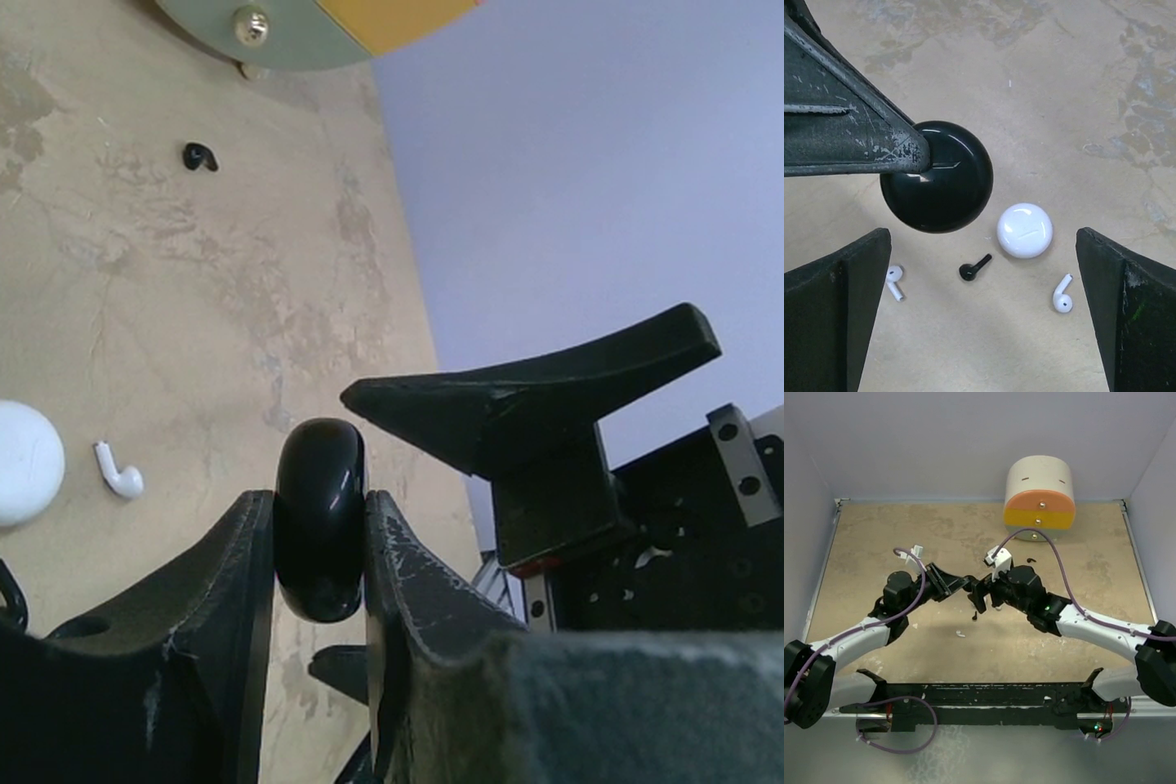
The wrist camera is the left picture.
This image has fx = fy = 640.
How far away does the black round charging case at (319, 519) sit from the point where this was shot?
Around 134 mm
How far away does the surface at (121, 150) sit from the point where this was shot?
Around 347 mm
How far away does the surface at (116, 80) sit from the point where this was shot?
Around 353 mm
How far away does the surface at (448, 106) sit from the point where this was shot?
Around 743 mm
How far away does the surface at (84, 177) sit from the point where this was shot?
Around 319 mm
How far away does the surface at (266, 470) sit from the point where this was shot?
Around 418 mm
